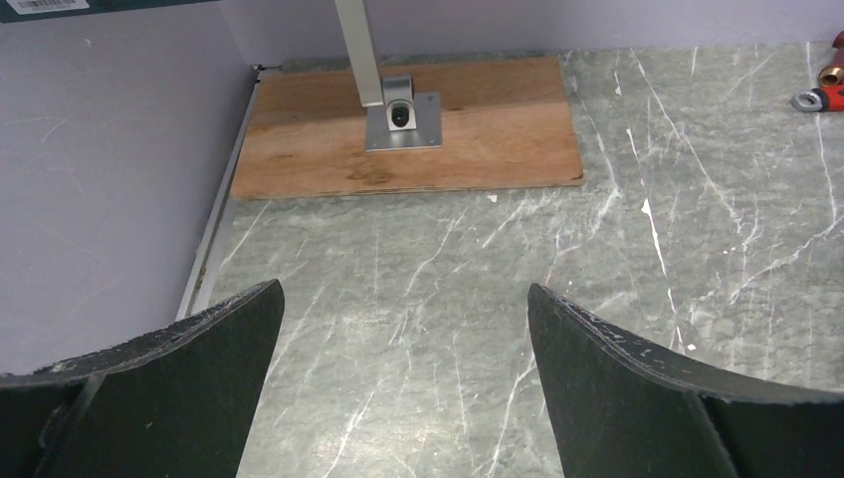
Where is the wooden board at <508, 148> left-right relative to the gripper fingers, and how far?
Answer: 113 mm to the right.
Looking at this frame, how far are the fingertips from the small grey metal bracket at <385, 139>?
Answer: 443 mm.
